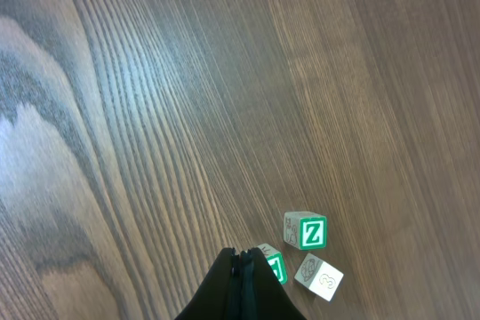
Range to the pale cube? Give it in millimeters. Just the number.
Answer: 276
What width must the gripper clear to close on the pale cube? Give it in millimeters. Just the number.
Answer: 40
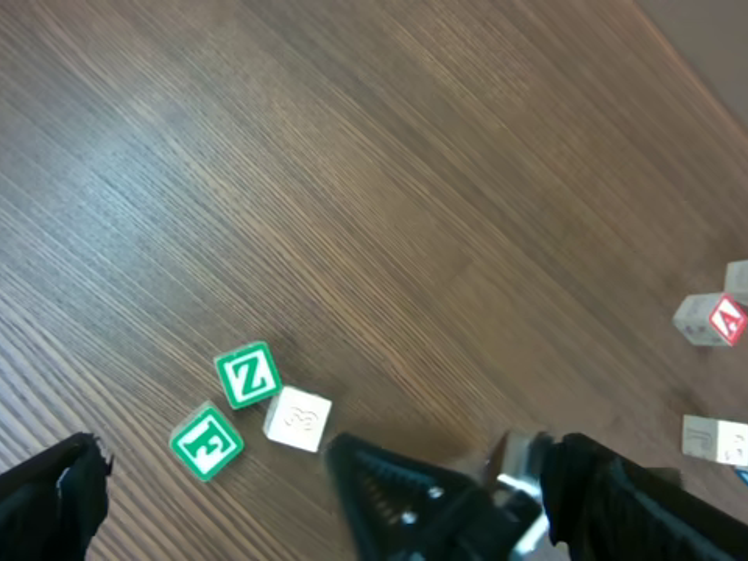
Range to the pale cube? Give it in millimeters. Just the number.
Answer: 284
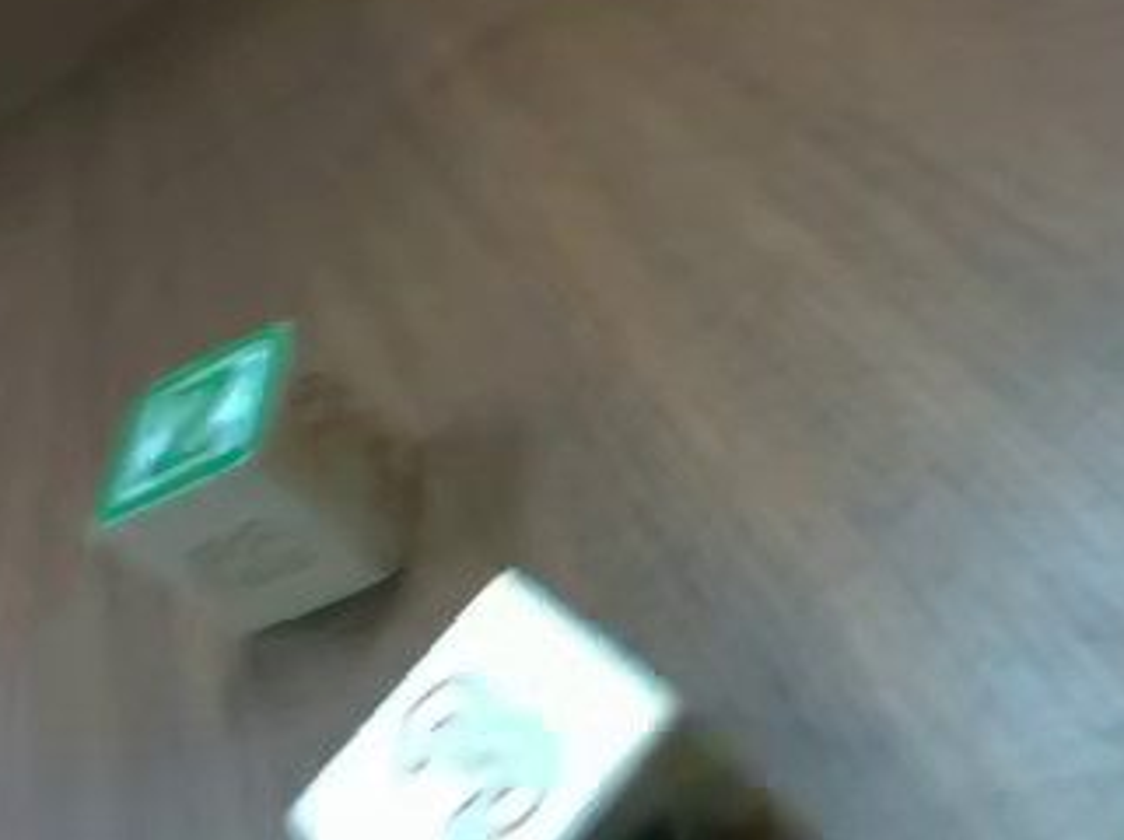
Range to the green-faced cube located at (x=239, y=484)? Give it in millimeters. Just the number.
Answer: 153
